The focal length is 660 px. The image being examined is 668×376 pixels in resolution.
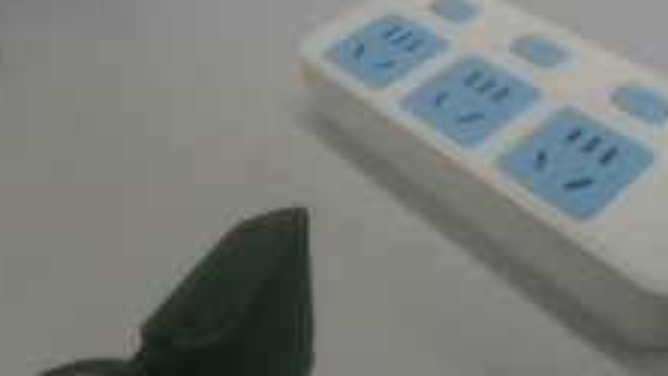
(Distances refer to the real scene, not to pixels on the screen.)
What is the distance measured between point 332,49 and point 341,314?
0.316 ft

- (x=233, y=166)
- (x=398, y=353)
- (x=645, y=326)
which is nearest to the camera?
(x=645, y=326)

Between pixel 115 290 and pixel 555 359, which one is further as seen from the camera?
pixel 115 290

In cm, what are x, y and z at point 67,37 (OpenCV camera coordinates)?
(-12.4, -7.2, 34.1)

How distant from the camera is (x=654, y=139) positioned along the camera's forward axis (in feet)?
0.581

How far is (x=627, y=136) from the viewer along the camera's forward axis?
0.180 meters

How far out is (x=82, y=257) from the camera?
241 millimetres

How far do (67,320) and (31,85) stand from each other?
139 millimetres

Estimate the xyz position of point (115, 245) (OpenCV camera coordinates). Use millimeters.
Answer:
(-73, 20, 241)

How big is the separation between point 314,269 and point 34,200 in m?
0.119

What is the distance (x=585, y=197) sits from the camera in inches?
6.65

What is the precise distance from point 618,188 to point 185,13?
9.32 inches

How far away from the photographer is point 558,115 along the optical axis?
0.192 meters

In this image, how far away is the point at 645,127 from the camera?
0.181 meters

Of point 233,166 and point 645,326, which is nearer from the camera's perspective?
point 645,326

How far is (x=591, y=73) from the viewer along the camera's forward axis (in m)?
0.202

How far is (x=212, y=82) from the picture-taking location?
0.293 m

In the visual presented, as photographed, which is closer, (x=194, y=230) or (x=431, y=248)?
(x=431, y=248)

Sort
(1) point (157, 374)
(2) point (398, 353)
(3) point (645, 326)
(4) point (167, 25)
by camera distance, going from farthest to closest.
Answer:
(4) point (167, 25), (2) point (398, 353), (3) point (645, 326), (1) point (157, 374)

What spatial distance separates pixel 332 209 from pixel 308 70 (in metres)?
0.052

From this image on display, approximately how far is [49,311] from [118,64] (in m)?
0.131

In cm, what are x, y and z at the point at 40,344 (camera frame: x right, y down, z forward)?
(-8.9, 4.9, 21.9)

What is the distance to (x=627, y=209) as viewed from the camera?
16.3 centimetres
